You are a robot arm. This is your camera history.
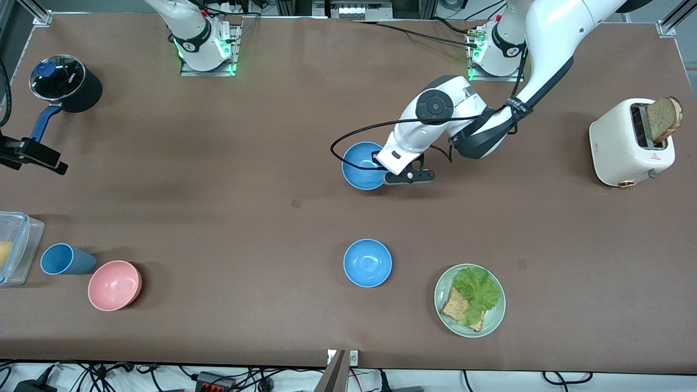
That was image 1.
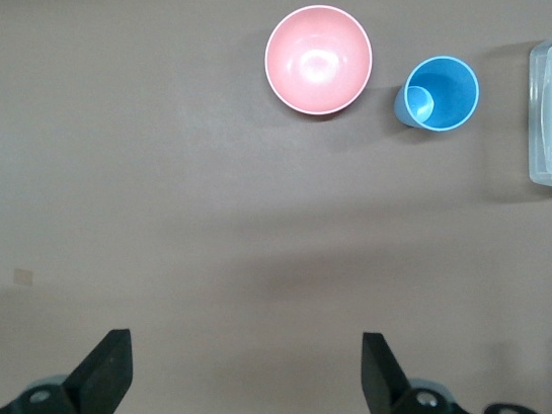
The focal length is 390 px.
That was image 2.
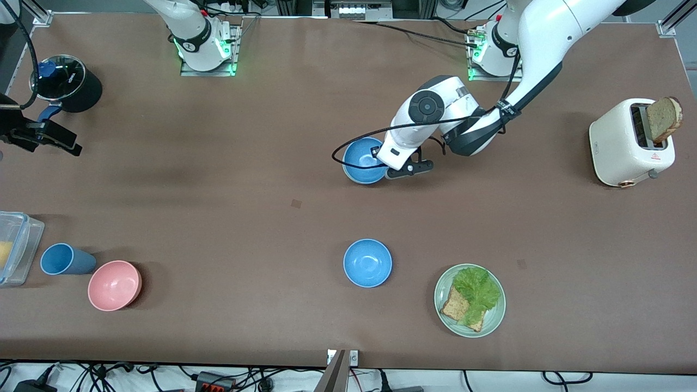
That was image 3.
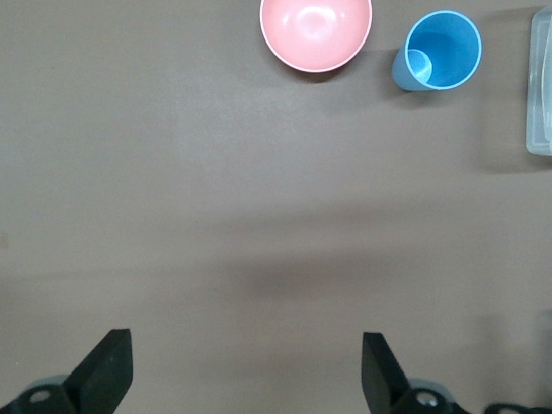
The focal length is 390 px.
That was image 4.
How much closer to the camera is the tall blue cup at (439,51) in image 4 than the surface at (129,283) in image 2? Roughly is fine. 4 in
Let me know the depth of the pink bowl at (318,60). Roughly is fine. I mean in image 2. 21 in
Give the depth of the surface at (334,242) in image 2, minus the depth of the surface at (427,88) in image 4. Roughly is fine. 5 in
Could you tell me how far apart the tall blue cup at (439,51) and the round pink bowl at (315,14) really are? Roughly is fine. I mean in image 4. 7 in
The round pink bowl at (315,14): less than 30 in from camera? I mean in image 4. yes
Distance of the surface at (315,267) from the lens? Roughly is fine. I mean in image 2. 23 in
